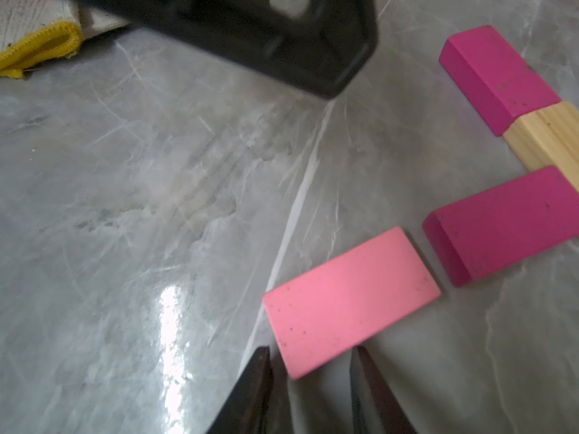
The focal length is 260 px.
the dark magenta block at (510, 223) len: 2.4 in
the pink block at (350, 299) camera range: 3.7 in
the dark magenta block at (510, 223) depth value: 4.0 in
